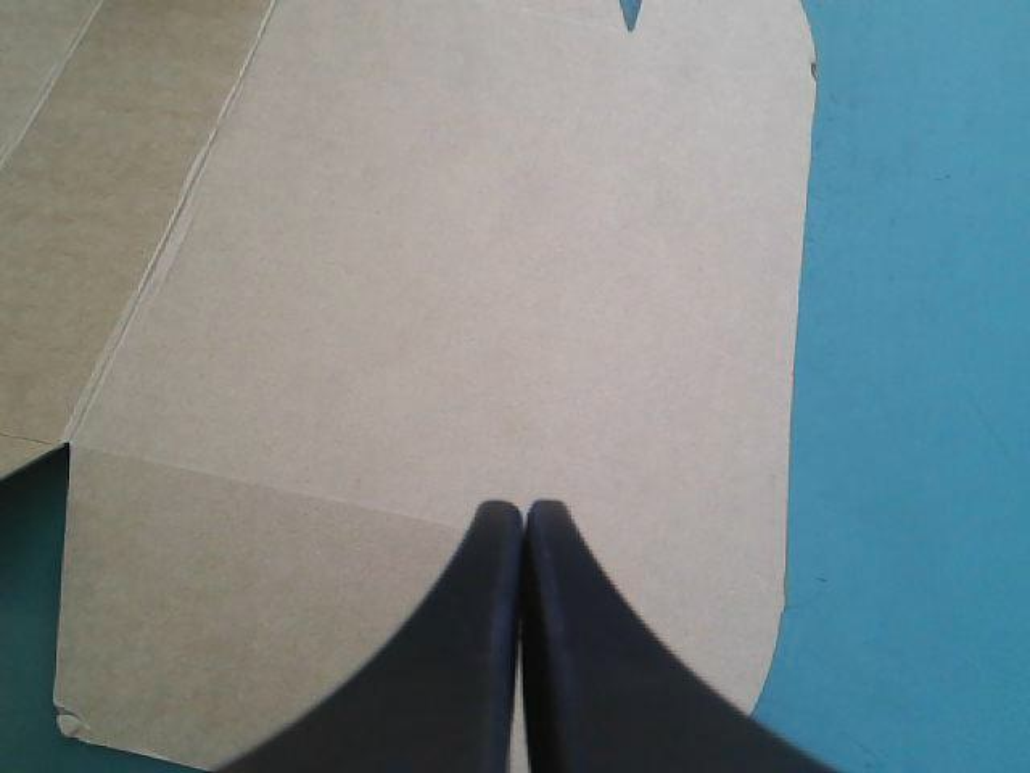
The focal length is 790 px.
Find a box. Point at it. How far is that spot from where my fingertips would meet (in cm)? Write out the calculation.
Where the fingertips would meet: at (521, 557), depth ≈ 12.2 cm
Box: at (485, 242), depth ≈ 36.8 cm
Forward = object depth - fingertip depth = 36.8 - 12.2 = 24.6 cm
Right of the fingertips ≈ -1.4 cm
Down from the fingertips ≈ -8.1 cm
Total distance = √(forward² + right² + down²) = √(24.6² + (-1.4)² + (-8.1)²) = 25.9 cm
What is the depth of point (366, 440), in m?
0.322
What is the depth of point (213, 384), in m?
0.330
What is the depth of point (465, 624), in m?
0.084
